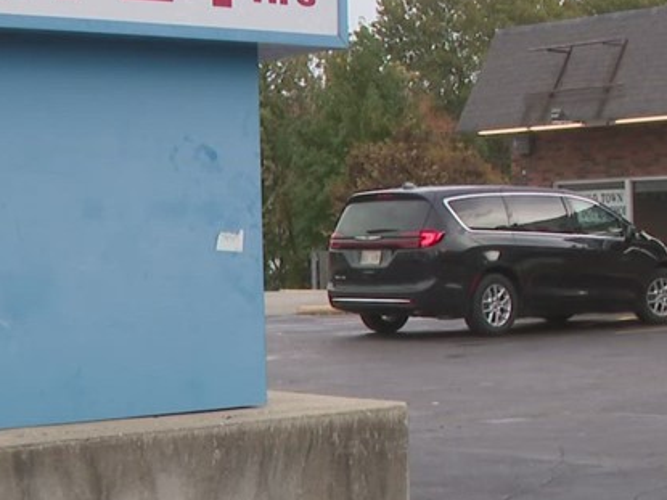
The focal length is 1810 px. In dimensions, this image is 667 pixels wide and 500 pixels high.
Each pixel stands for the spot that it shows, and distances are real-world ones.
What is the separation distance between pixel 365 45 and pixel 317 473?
208ft

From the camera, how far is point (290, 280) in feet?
233

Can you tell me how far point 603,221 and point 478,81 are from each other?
9.14m

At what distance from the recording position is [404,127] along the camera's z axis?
2365 inches

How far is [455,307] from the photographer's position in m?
21.2

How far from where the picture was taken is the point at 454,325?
24.1m

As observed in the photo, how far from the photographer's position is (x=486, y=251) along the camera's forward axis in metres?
21.4

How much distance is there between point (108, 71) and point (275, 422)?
1360mm

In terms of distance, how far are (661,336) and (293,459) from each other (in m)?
14.6

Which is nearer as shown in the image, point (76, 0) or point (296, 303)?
point (76, 0)

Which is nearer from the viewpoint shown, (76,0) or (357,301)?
(76,0)

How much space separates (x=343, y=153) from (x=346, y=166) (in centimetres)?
508

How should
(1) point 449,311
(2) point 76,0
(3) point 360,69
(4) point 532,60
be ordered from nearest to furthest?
(2) point 76,0 < (1) point 449,311 < (4) point 532,60 < (3) point 360,69

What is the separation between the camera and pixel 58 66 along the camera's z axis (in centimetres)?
620

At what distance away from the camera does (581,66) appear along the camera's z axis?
2923 centimetres

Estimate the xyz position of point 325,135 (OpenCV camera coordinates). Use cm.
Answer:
(-30, -427, 6752)

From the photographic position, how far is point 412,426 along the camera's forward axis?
12.4 metres

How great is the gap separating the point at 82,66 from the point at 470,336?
1557 cm

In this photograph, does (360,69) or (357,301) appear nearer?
(357,301)

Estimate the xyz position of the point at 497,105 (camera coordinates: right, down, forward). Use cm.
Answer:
(275, -243, 3025)

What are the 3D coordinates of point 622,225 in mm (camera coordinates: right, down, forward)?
(3629, -302, 22631)

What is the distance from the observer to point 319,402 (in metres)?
6.86

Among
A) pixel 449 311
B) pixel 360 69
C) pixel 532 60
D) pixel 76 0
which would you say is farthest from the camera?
pixel 360 69
